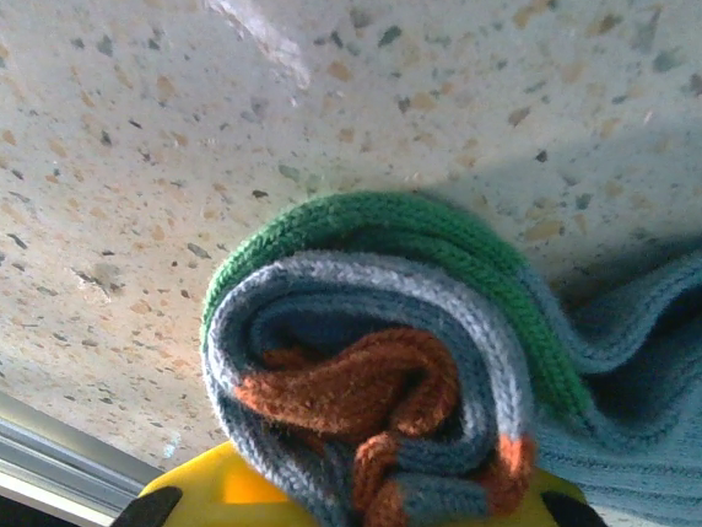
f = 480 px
Estimate the distance between the camera and point (671,248). Give it in cm. Answer in JSON.
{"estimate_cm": 7.1}
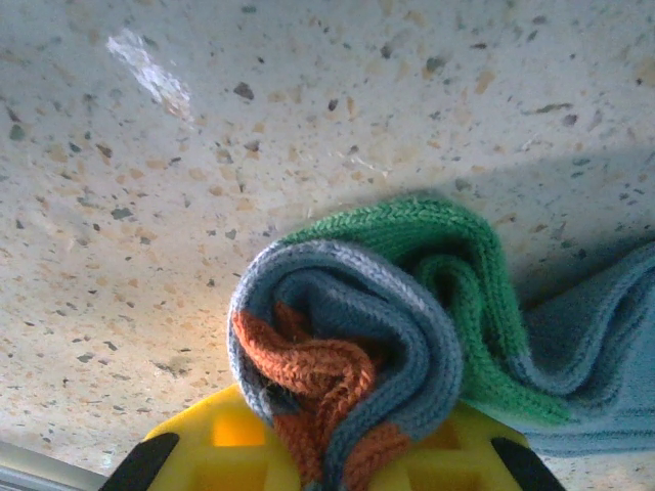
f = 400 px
Estimate the distance between the camera and point (505,386). Give it in cm. Answer in JSON.
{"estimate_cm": 7.4}
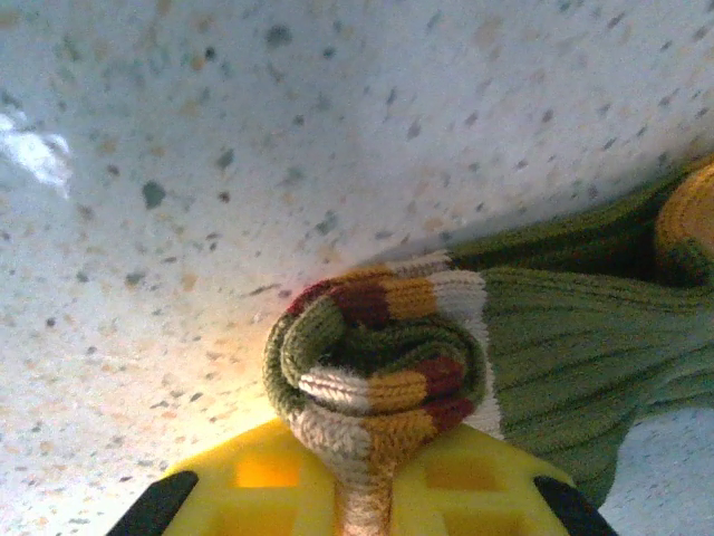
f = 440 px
Estimate the distance between the camera and point (300,460). Give it in cm. Answer in JSON.
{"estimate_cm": 6.8}
